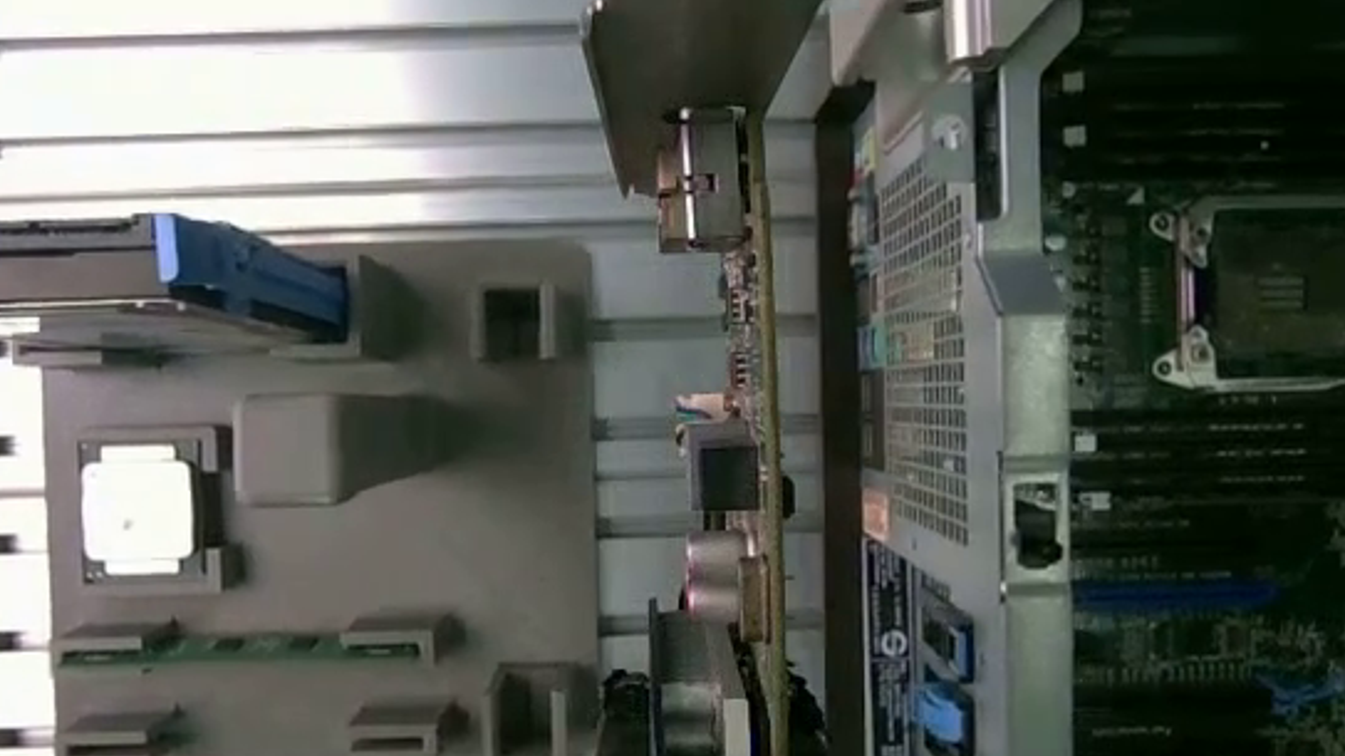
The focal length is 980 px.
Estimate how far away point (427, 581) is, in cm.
38.6
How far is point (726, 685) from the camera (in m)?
0.124
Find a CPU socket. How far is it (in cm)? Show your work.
Location: (1286, 288)
Edge pixels: (1275, 197), (1278, 390)
Apparent size = √((1278 - 1275)² + (390 - 197)²) = 193 px
Real size ≈ 7.4 cm
Depth = focal length × real size / apparent size = 980 × 7.4 / 193 = 37.6 cm
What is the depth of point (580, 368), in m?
0.387
